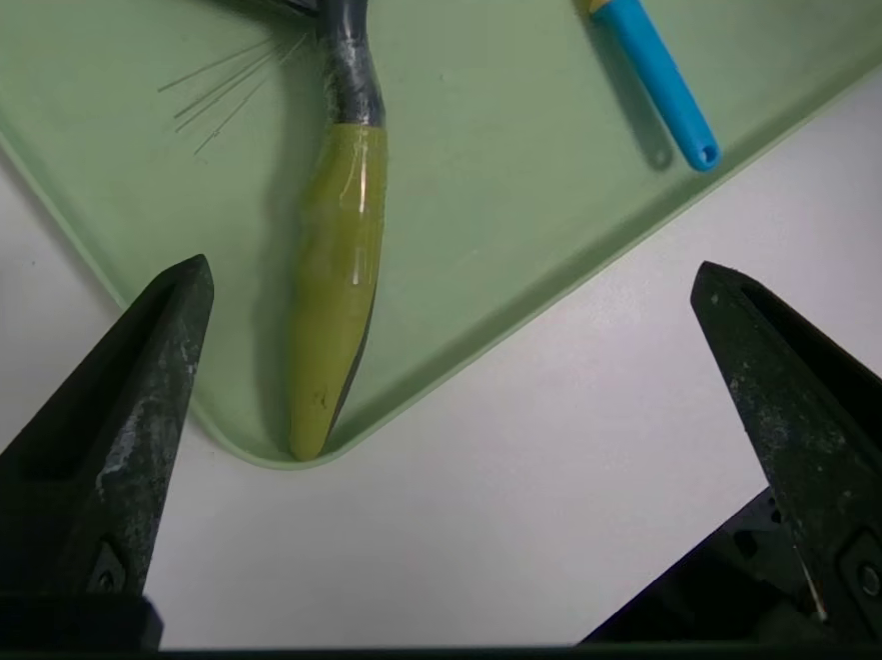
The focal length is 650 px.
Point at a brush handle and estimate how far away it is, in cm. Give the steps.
Pixel: (341, 208)
Endpoints: (321, 448), (350, 124)
Size in pixels = √((350 − 321)² + (448 − 124)²) = 325 px
Physical size ≈ 10.8 cm
Depth = focal length × physical size / size in pixels = 650 × 10.8 / 325 = 21.6 cm
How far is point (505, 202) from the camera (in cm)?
25.4
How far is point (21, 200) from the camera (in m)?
0.215
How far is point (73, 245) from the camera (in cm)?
22.0
